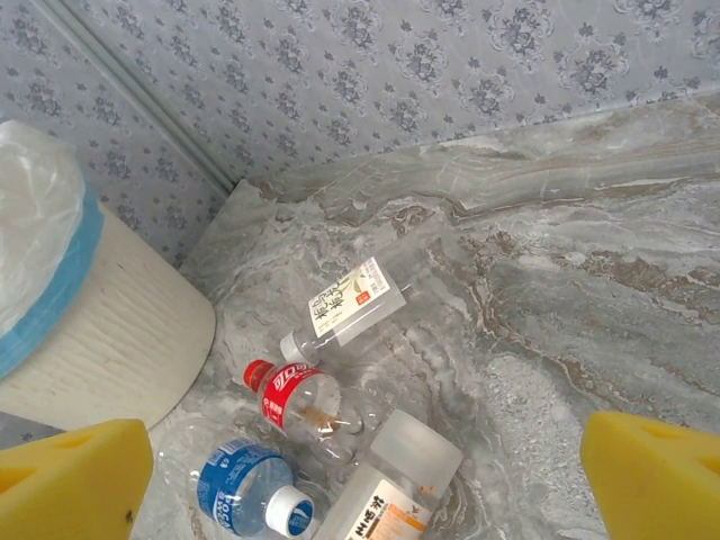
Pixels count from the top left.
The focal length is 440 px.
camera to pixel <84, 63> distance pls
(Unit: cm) 68.7 centimetres
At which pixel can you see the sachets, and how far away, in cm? I don't see the sachets anywhere in the frame.
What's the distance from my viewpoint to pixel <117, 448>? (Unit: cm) 8.3 centimetres
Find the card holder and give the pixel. I can't tell, because I don't see any card holder.
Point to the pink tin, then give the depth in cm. I can't answer that: there isn't a pink tin in the photo.
